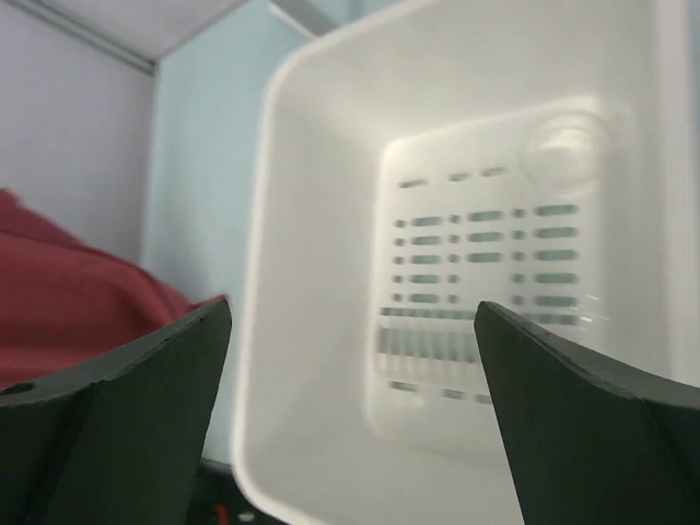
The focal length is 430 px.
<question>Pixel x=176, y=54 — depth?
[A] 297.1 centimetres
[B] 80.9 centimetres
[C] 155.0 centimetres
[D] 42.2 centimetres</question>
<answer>[B] 80.9 centimetres</answer>
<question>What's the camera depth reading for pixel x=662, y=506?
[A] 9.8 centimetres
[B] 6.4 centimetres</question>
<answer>[B] 6.4 centimetres</answer>
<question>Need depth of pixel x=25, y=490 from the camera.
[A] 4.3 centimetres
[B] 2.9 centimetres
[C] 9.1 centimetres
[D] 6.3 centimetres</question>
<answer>[D] 6.3 centimetres</answer>
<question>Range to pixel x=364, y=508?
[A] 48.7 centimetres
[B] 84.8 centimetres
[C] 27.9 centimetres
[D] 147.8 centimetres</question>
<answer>[C] 27.9 centimetres</answer>
